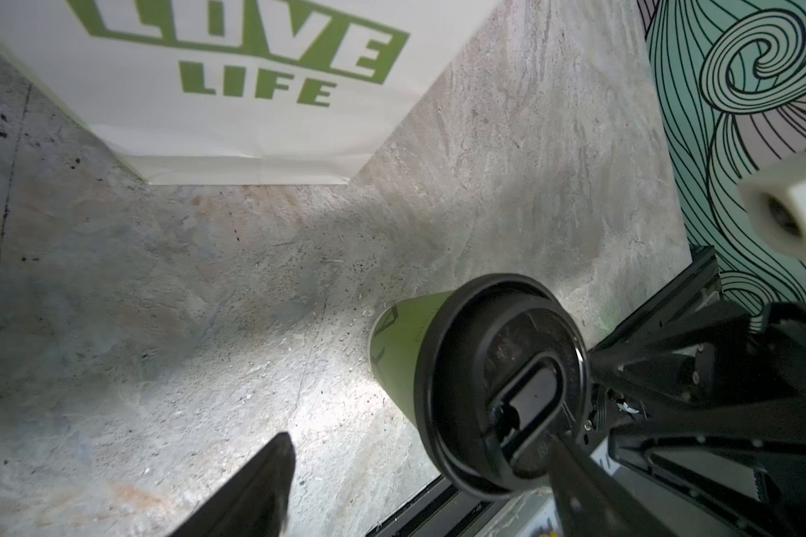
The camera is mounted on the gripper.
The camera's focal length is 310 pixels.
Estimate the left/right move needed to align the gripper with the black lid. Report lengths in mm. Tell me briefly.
29 mm to the right, more or less.
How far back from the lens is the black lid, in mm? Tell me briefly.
Close to 111 mm.
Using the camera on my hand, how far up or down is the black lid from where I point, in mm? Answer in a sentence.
You need 1 mm up.
